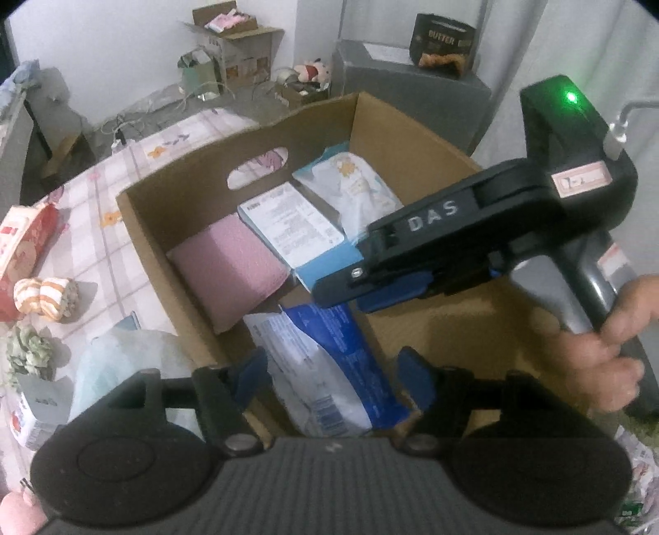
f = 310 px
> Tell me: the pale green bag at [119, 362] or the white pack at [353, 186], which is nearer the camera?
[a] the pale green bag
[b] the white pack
[a] the pale green bag
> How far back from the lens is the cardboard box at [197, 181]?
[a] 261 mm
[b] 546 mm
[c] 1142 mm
[a] 261 mm
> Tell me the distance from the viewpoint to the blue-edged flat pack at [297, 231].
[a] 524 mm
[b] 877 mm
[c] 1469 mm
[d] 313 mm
[d] 313 mm
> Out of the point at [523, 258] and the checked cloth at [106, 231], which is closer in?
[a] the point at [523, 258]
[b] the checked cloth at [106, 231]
[a] the point at [523, 258]
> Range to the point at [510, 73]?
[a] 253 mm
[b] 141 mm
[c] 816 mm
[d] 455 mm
[c] 816 mm
